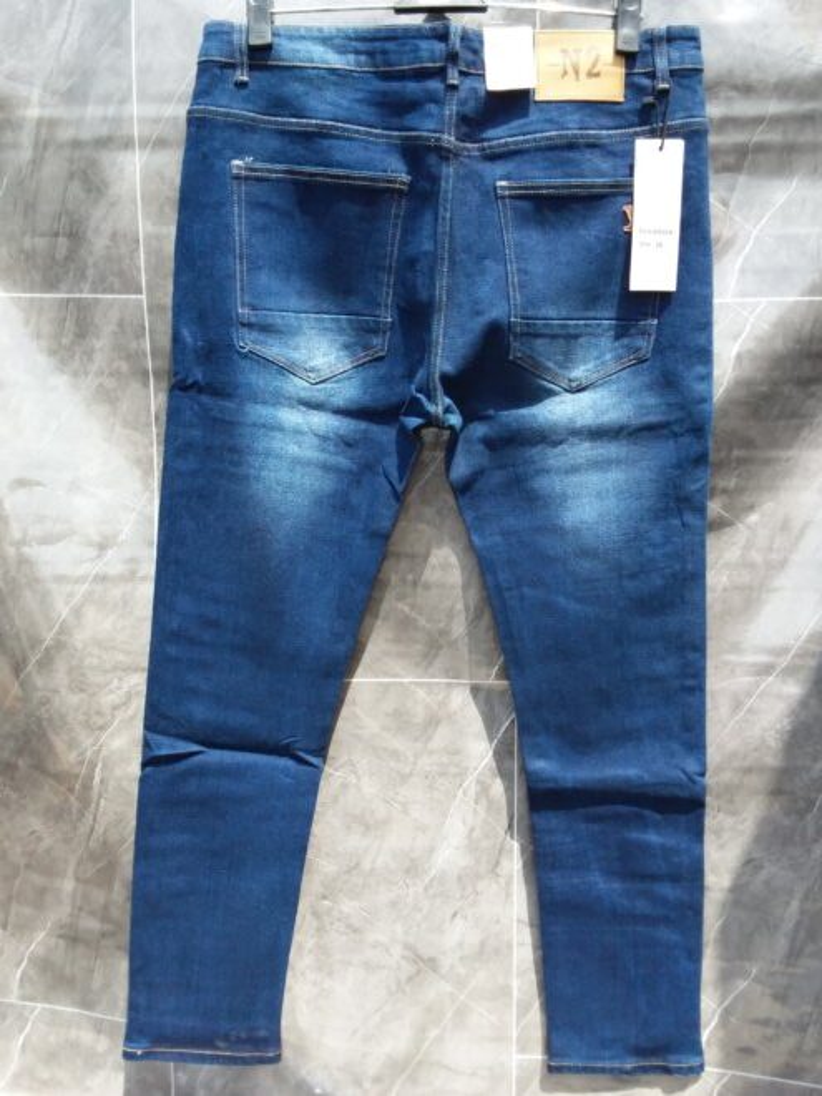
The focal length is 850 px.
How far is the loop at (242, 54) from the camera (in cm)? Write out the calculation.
Edges: (242, 22), (241, 88)
Real size ~ 5.9 cm
Apparent size = sqrt((242 - 241)**2 + (88 - 22)**2) = 66 px
Distance from the camera = focal length * real size / apparent size = 850 * 5.9 / 66 = 76.0 cm
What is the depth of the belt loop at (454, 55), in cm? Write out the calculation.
Edges: (454, 24), (452, 87)
Real size ~ 5.5 cm
Apparent size = sqrt((454 - 452)**2 + (87 - 24)**2) = 63 px
Distance from the camera = focal length * real size / apparent size = 850 * 5.5 / 63 = 74.2 cm
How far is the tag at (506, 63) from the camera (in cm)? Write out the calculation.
Edges: (508, 26), (508, 91)
Real size ~ 5.7 cm
Apparent size = 91 - 26 = 65 px
Distance from the camera = focal length * real size / apparent size = 850 * 5.7 / 65 = 74.5 cm
